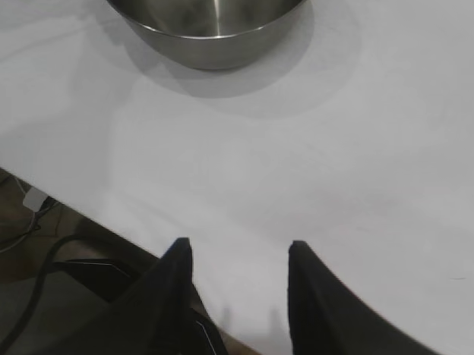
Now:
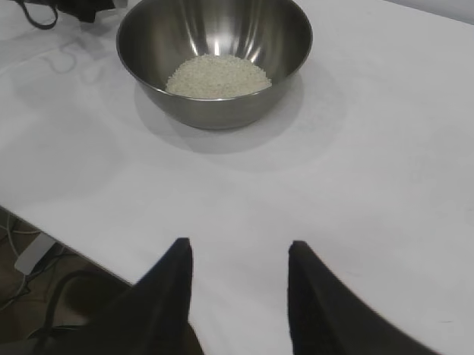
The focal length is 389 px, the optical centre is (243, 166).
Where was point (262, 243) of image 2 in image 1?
[268, 196]
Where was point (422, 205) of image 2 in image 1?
[442, 152]
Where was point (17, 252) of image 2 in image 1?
[24, 189]
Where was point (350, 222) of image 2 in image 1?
[362, 172]
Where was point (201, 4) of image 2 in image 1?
out of view
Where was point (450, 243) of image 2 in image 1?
[469, 193]
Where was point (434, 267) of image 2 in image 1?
[451, 219]
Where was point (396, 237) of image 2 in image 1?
[411, 188]
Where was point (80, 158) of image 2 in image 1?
[68, 105]
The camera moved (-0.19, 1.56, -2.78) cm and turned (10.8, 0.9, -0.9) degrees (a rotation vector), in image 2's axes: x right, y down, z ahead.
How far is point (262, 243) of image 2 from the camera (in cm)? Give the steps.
In image 1: (268, 196)
Lens distortion: small
Without the rotation = (268, 196) rotated by (-10.8, -0.9, 0.9) degrees = (262, 272)
Parallax in y = 272 - 243 = 29 px
Pixels from centre = 272 - 166 = 106 px
Depth = (focal length × move down - pixels from centre × move ahead) / parallax = (389 × 1.56 - 106 × (-2.78)) / 29 = (606.84 - (-294.68)) / 29 = 901.52 / 29 = 31.1 cm
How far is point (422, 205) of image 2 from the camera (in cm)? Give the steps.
In image 1: (442, 152)
Lens distortion: small
Without the rotation = (442, 152) rotated by (-10.8, -0.9, 0.9) degrees = (436, 229)
Parallax in y = 229 - 205 = 24 px
Pixels from centre = 229 - 166 = 63 px
Depth = (focal length × move down - pixels from centre × move ahead) / parallax = (389 × 1.56 - 63 × (-2.78)) / 24 = (606.84 - (-175.14)) / 24 = 781.98 / 24 = 32.6 cm
